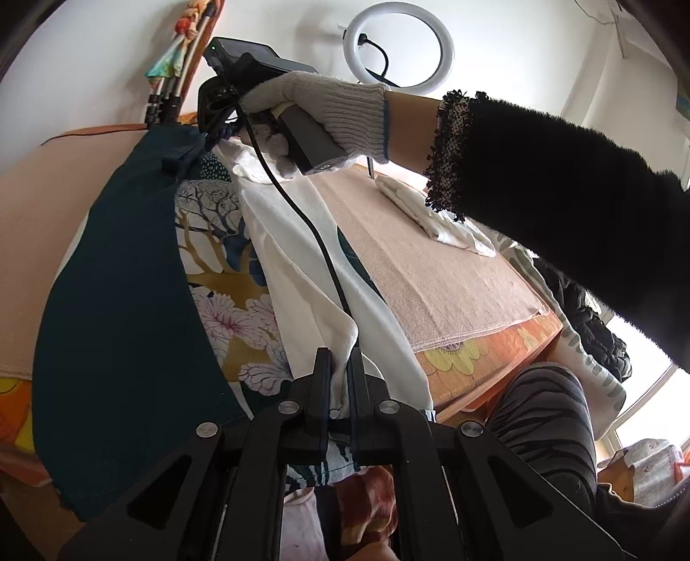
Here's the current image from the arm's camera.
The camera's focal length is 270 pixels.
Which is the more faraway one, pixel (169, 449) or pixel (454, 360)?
pixel (454, 360)
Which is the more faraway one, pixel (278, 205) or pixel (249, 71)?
pixel (278, 205)
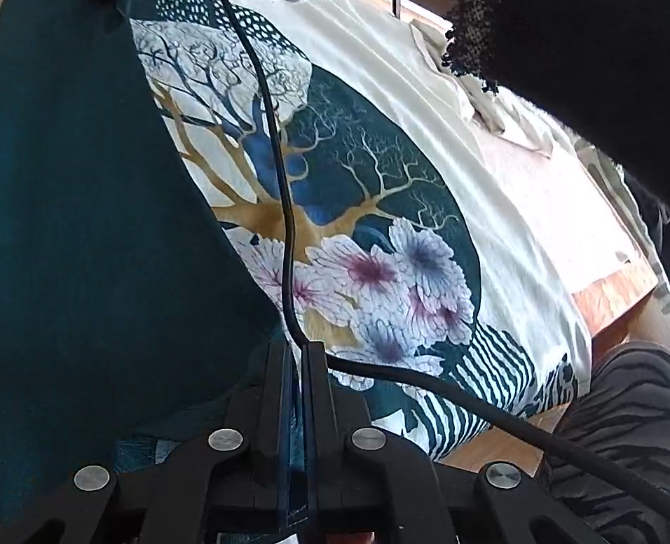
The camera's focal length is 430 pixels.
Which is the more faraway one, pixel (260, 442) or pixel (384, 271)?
pixel (384, 271)
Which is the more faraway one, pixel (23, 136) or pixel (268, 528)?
pixel (23, 136)
